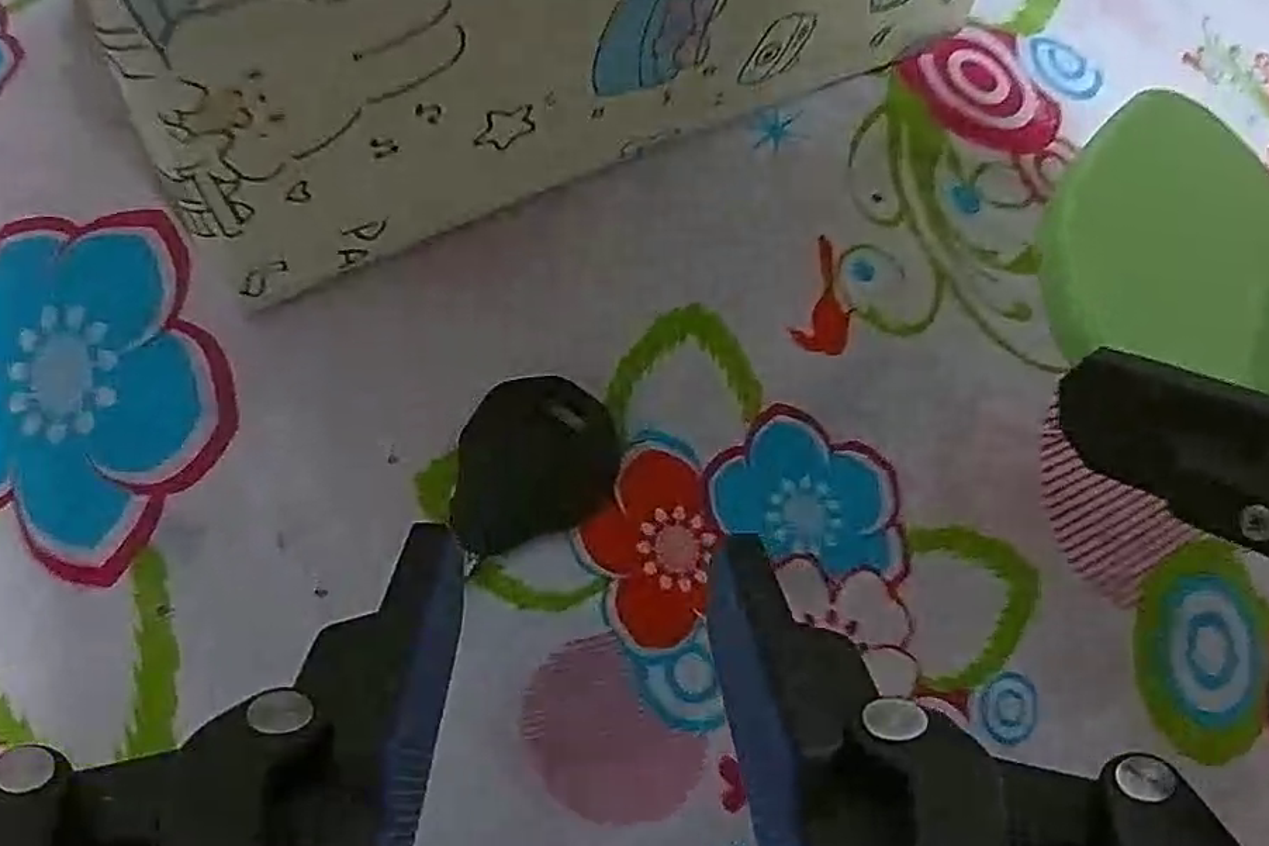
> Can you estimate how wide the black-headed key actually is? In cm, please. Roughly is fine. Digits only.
3
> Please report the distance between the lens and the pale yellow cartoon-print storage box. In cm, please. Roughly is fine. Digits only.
15
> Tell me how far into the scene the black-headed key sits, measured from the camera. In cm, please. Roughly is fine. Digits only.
17
